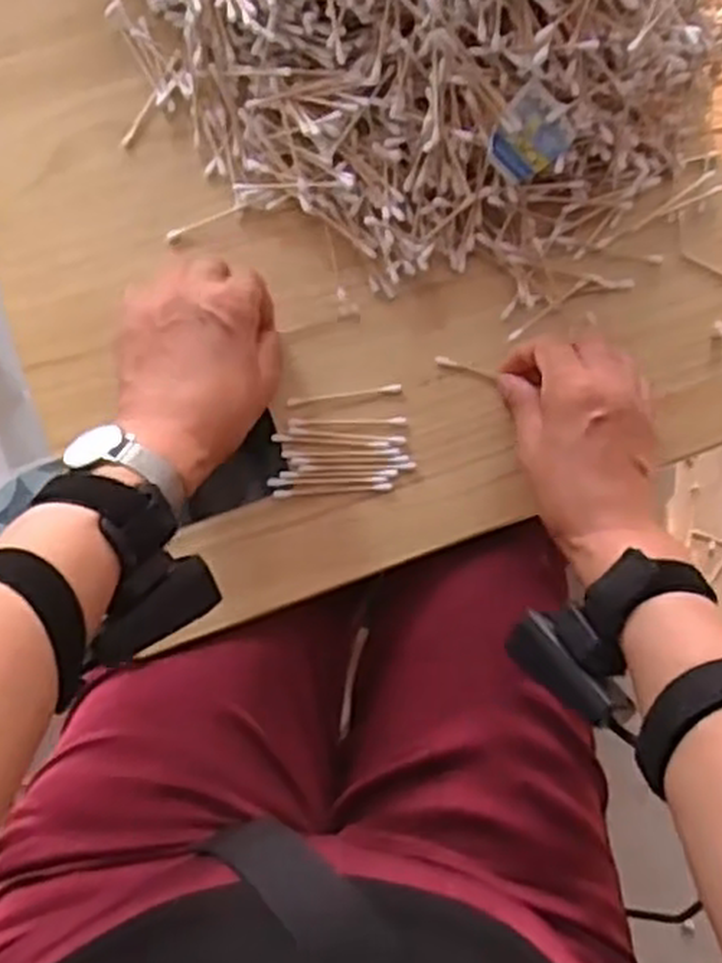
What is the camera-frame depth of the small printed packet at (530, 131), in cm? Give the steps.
Edges: (496, 168), (561, 104)
Real span across the line of sight ≈ 5.4 cm
Apparent span = √((561 − 496)² + (168 − 104)²) = 91 px
Focal length ≈ 920 px
Distance = focal length × real span / apparent span = 920 × 5.4 / 91 = 54.6 cm
